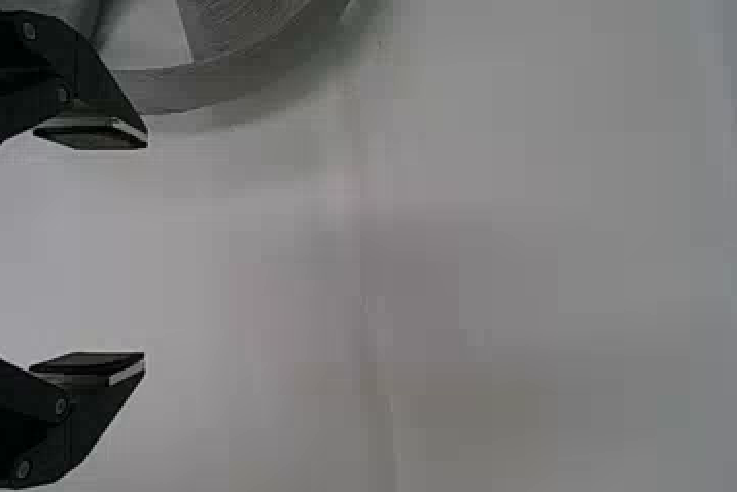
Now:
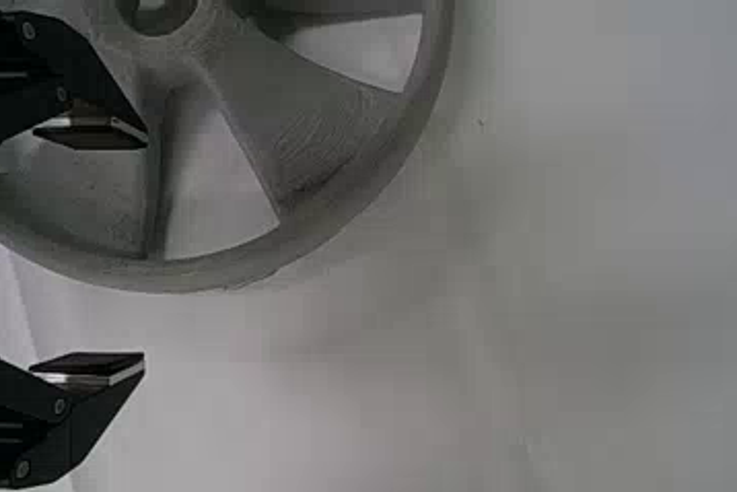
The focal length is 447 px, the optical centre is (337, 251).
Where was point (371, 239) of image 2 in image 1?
[272, 113]
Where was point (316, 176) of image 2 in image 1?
[236, 42]
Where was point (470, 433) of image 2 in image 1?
[317, 284]
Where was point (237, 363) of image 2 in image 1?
[131, 190]
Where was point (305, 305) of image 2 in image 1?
[203, 154]
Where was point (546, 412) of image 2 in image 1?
[381, 278]
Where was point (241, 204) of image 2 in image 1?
[167, 57]
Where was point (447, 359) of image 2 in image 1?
[312, 221]
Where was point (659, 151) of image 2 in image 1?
[507, 100]
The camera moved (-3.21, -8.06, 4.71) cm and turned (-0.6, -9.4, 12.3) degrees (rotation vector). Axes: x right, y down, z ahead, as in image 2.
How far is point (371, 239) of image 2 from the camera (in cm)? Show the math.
In image 1: (272, 113)
Lens distortion: small
Without the rotation = (272, 113) rotated by (0.6, 9.4, -12.3) degrees = (317, 119)
Parallax in y = 119 - 239 = -120 px
Pixels from centre = 119 - 251 = -132 px
Depth = (focal length × move down - pixels from centre × move ahead) / parallax = (447 × (-8.06) - (-132) × 4.71) / (-120) = (-3602.82 - (-621.72)) / (-120) = -2981.1 / (-120) = 24.8 cm
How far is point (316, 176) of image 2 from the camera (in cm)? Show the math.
In image 1: (236, 42)
Lens distortion: small
Without the rotation = (236, 42) rotated by (0.6, 9.4, -12.3) degrees = (269, 61)
Parallax in y = 61 - 176 = -115 px
Pixels from centre = 61 - 251 = -190 px
Depth = (focal length × move down - pixels from centre × move ahead) / parallax = (447 × (-8.06) - (-190) × 4.71) / (-115) = (-3602.82 - (-894.9)) / (-115) = -2707.92 / (-115) = 23.5 cm
